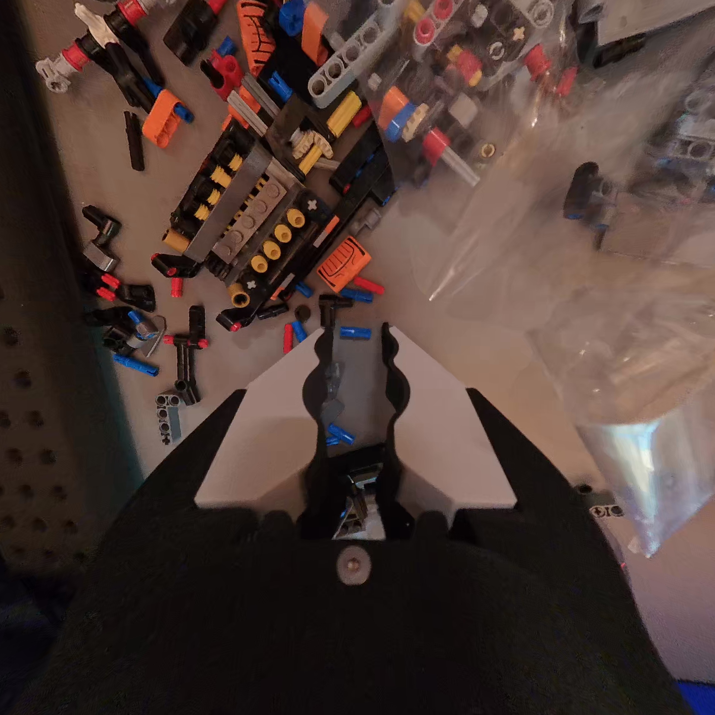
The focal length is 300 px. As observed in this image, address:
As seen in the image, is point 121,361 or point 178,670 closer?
point 178,670

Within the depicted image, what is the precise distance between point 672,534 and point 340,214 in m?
0.239

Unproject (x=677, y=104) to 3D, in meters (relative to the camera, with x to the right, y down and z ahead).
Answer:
(0.133, -0.105, 0.124)

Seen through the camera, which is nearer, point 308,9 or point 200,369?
point 308,9

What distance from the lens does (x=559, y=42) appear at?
113 mm

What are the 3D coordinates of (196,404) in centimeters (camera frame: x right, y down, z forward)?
(-9.3, 2.7, 17.4)

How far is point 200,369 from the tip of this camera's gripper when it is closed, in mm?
94

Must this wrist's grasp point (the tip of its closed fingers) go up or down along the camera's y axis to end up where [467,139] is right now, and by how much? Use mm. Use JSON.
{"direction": "up", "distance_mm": 73}

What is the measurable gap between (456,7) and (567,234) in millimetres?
95

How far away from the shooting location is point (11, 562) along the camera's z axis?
0.185m

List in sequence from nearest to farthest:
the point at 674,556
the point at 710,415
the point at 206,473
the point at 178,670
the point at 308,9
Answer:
the point at 178,670 → the point at 206,473 → the point at 308,9 → the point at 710,415 → the point at 674,556

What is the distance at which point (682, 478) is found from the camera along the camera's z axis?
145 mm

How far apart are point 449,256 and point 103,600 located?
15.6 centimetres

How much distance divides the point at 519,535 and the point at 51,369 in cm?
21.1

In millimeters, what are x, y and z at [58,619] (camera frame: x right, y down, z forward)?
(-179, 158, 180)

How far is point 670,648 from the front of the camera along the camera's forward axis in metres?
0.173

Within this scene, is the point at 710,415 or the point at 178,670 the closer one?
the point at 178,670

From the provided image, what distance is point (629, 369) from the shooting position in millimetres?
94

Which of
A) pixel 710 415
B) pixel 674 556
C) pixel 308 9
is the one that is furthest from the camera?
pixel 674 556

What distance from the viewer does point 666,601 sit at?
0.168m

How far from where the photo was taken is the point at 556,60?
0.382 feet

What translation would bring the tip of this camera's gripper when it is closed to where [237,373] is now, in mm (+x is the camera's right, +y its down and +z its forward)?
(-68, 24, 15)

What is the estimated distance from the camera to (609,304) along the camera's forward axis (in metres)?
0.142

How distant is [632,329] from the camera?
0.141 meters

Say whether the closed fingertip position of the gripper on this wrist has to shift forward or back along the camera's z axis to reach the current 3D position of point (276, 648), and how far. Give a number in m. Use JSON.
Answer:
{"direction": "back", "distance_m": 0.112}

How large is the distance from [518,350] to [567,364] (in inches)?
0.96

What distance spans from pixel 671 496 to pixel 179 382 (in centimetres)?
25.9
